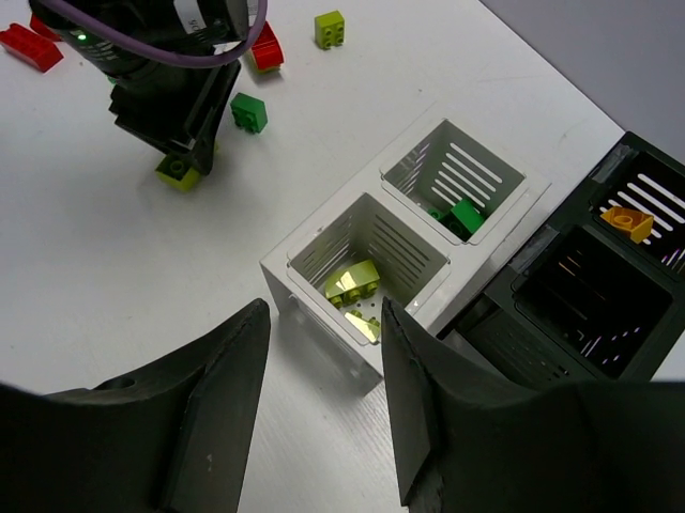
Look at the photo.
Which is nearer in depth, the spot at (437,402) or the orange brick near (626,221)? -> spot at (437,402)
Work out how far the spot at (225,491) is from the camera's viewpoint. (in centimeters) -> 9.5
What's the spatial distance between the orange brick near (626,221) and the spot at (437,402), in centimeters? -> 36.5
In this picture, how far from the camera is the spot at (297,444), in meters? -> 0.346
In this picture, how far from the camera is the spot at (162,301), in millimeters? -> 390
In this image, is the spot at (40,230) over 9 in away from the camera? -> yes
